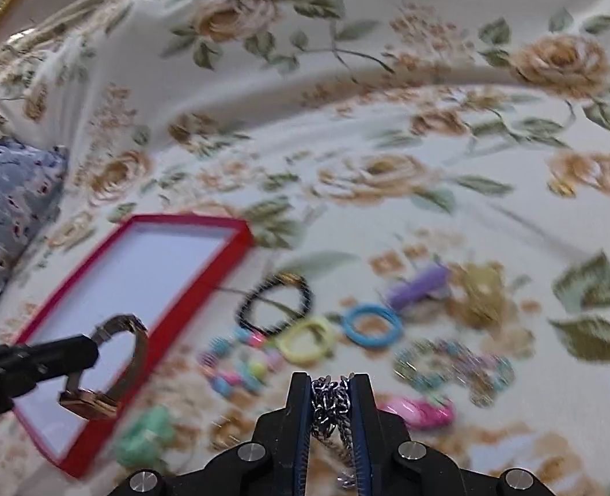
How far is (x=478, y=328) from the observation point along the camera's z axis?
8.06 inches

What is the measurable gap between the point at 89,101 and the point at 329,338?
0.783 m

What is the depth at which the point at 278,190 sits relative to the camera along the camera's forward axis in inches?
17.30

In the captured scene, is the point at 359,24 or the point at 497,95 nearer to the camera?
the point at 497,95

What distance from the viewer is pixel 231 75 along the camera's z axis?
59.4 cm

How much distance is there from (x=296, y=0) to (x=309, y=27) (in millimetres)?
65

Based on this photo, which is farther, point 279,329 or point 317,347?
point 279,329

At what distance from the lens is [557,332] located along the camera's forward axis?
17.8 cm

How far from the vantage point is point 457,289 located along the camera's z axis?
9.34 inches

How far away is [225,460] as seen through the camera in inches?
2.84

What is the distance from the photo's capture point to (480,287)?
0.723 ft

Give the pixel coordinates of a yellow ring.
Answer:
[306, 341]

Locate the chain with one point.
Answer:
[333, 408]

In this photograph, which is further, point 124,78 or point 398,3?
point 124,78

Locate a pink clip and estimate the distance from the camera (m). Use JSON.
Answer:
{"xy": [420, 410], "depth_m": 0.164}

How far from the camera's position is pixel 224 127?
0.637 metres

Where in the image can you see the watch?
[117, 363]

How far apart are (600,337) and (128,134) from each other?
805mm

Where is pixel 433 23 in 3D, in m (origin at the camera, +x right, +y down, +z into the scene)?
(0.207, -0.389, 0.487)

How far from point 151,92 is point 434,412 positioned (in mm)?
721

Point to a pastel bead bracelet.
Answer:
[236, 366]

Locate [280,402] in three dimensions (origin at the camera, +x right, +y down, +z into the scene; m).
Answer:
(-0.016, 0.094, 0.203)
